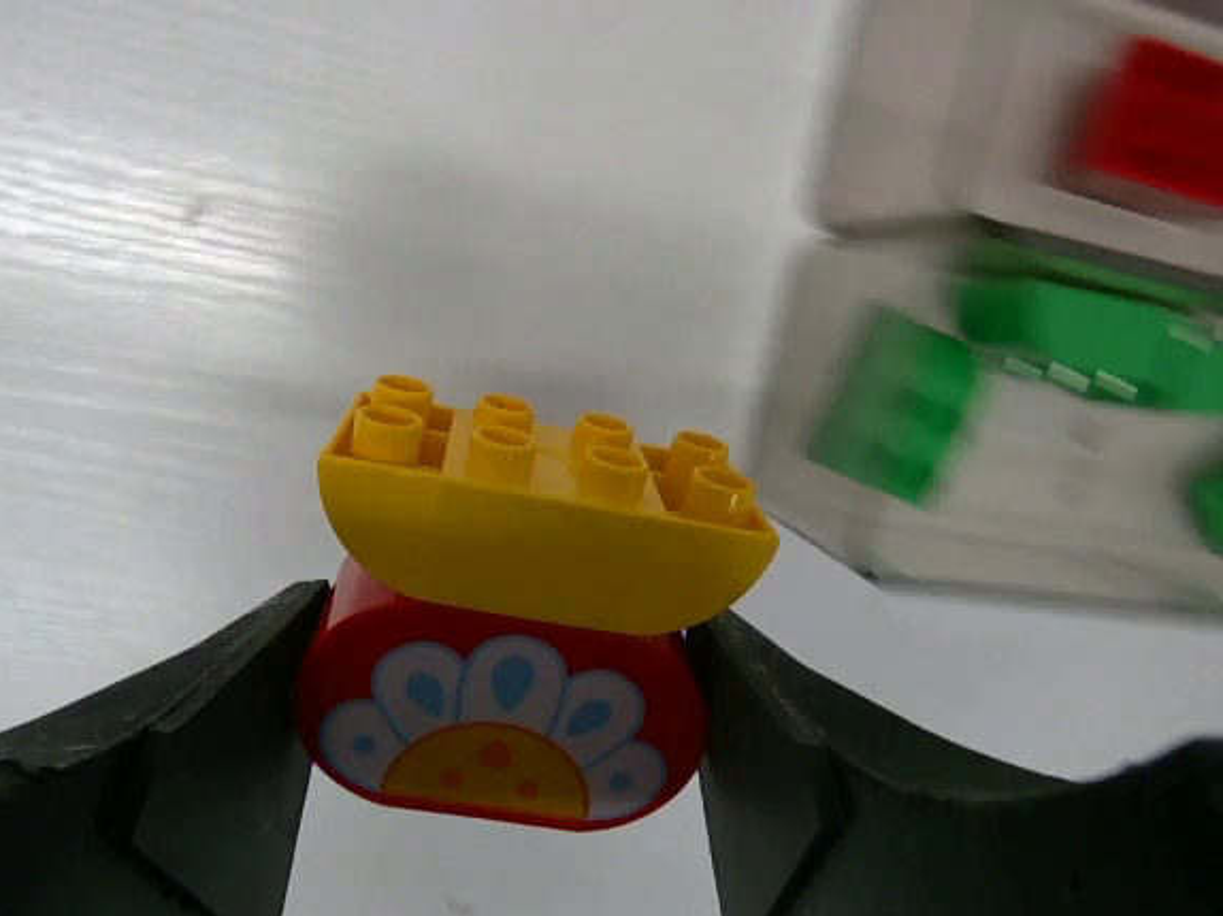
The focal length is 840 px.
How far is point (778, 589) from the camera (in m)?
0.246
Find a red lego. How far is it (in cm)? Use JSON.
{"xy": [435, 708], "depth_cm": 12.5}
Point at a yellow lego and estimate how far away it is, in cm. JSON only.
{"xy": [491, 510], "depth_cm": 10.9}
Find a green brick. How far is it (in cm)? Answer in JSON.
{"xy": [889, 435], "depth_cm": 21.5}
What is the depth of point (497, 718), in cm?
12.5
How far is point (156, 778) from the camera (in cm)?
8.1
